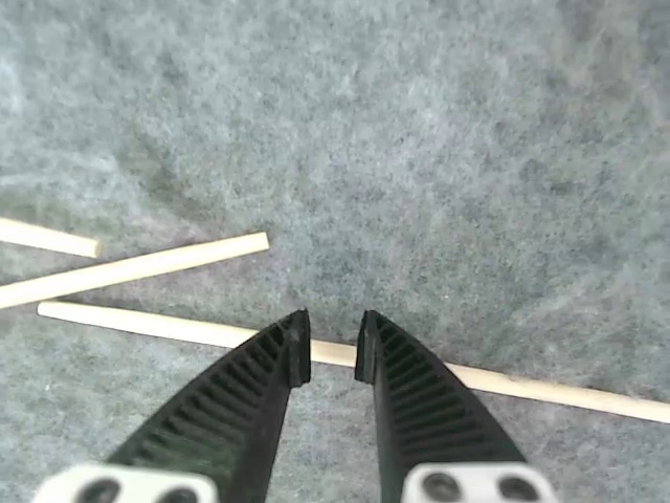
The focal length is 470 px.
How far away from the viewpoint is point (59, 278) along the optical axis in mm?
123

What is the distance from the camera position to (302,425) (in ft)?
0.470

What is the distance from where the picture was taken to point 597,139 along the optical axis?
0.126 m

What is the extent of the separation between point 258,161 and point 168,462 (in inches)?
2.93

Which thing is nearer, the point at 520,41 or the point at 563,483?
the point at 520,41

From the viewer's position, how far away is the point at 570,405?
14.5 centimetres

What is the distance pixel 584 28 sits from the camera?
118 millimetres

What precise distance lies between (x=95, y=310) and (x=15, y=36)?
0.069 metres

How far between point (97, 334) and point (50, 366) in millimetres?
17

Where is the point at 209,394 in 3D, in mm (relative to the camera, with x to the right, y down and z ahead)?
(-26, 28, 92)

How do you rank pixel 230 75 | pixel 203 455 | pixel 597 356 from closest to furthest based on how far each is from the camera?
pixel 203 455 < pixel 230 75 < pixel 597 356

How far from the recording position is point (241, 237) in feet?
0.405

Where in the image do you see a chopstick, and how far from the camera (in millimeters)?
[544,389], 138 millimeters

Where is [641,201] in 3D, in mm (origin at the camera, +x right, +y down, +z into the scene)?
(82, -14, 131)

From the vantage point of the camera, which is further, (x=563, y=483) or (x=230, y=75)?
(x=563, y=483)

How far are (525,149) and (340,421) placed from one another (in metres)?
0.094

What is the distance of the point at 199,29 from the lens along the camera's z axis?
4.46 inches

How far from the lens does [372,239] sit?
13.1 cm
